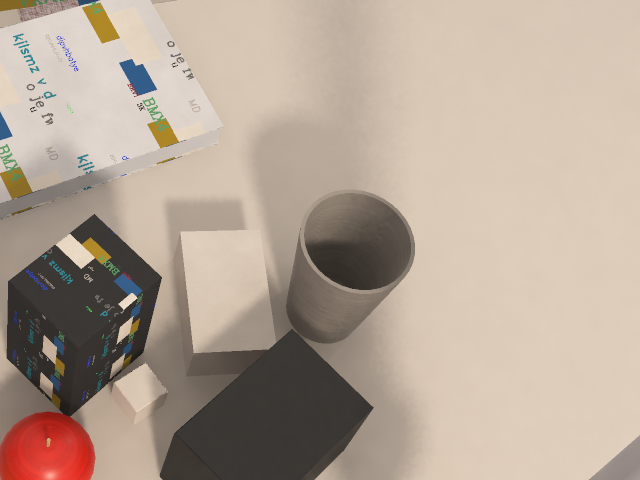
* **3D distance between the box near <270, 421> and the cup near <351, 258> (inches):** 7.2
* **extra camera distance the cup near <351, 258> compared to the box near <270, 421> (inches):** 5.3
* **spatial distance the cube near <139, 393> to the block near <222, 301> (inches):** 3.6
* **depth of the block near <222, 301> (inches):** 37.0
